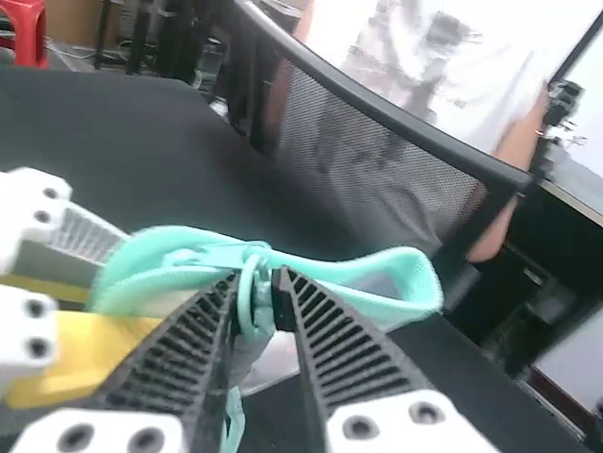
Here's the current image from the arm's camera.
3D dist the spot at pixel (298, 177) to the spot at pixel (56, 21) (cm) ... 234.9
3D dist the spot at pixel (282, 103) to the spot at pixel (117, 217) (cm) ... 39.4
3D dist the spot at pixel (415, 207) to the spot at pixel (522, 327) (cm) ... 166.9
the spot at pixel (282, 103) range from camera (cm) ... 72.8
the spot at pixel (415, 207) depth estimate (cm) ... 65.8
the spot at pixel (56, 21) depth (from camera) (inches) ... 94.6
